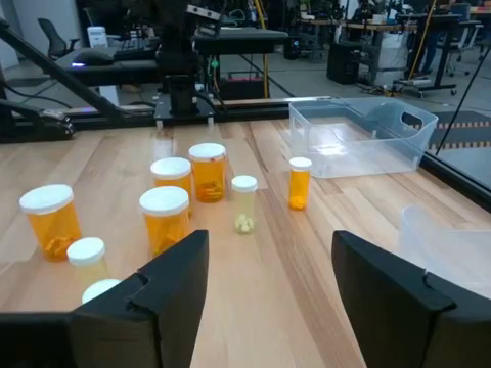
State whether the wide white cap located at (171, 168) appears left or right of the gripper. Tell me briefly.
From what I can see, left.
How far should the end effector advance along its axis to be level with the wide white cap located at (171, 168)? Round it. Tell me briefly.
It's 0.26 m.
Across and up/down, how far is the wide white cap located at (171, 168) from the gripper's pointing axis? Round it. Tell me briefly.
Shift 0.09 m to the left and 0.06 m down.
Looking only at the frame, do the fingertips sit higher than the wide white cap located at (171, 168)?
No.
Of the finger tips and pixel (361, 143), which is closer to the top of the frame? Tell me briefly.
Pixel (361, 143) is closer to the top edge than the finger tips.
